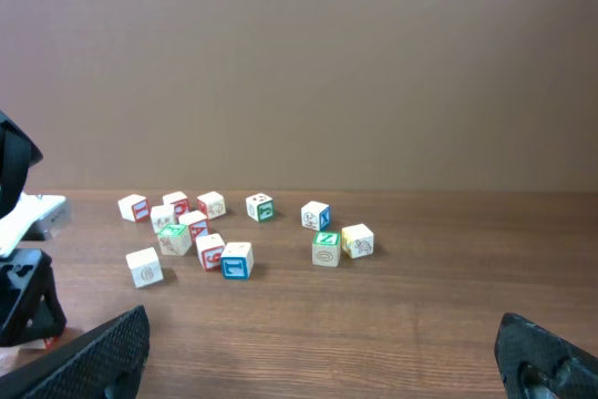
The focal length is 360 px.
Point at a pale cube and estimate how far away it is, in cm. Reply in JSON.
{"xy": [143, 261], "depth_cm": 40.1}
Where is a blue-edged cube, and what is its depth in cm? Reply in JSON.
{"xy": [236, 256], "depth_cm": 40.9}
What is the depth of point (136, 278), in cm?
39.9
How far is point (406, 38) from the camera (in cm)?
52.8
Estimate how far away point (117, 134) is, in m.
0.625
